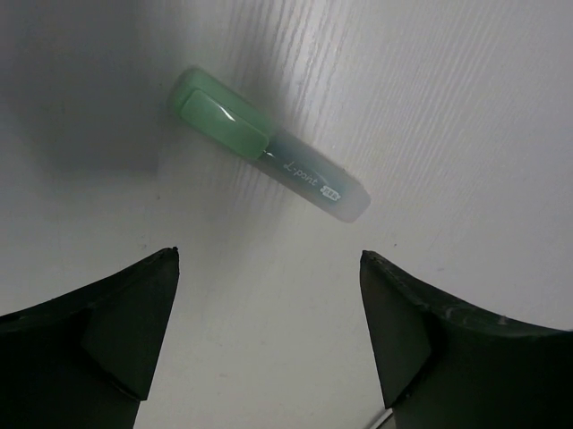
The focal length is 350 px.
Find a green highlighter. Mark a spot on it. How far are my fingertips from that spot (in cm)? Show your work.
Where the fingertips would meet: at (267, 257), depth ≈ 14.9 cm
Green highlighter: at (218, 112), depth ≈ 15.2 cm
Ahead = object depth - fingertip depth = 15.2 - 14.9 = 0.3 cm
Right of the fingertips ≈ -2.1 cm
Down from the fingertips ≈ -6.3 cm
Distance = √(ahead² + right² + down²) = √(0.3² + (-2.1)² + (-6.3)²) = 6.6 cm
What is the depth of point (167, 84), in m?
0.157
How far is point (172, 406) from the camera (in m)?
0.295
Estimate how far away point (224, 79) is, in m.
0.161
